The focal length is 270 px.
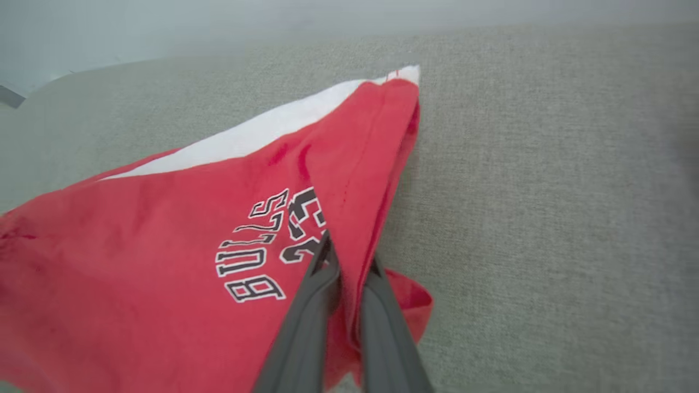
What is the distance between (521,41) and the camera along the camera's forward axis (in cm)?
17.3

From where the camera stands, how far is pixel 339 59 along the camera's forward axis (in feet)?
0.69

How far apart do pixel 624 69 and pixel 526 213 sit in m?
0.11

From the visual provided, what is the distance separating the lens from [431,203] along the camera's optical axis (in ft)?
0.47

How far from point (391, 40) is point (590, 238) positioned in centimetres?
18.2

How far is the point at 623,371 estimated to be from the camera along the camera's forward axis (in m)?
0.10

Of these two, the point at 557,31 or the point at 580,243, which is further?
the point at 557,31

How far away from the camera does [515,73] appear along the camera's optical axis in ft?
0.54

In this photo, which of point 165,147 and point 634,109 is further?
point 165,147

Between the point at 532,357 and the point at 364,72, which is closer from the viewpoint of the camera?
the point at 532,357

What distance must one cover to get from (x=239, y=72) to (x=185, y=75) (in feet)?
0.22

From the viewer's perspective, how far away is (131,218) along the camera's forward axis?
15.9cm

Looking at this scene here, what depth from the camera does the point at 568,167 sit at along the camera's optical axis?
0.13 metres

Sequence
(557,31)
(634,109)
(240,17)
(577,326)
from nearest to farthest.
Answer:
(577,326) → (634,109) → (557,31) → (240,17)

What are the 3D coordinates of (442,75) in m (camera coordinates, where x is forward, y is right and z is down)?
(0.177, 0.063, -0.079)

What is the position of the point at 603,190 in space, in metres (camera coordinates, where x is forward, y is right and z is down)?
(0.125, 0.123, -0.002)

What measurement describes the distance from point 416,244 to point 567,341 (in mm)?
72

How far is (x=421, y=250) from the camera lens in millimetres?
135

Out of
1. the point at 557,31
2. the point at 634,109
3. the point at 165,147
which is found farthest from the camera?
the point at 165,147

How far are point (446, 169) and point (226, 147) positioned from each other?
138 millimetres

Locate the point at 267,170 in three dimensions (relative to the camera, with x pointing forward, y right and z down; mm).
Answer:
(154, -46, -14)

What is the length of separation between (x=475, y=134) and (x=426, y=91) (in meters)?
0.04

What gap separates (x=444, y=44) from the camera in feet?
0.62
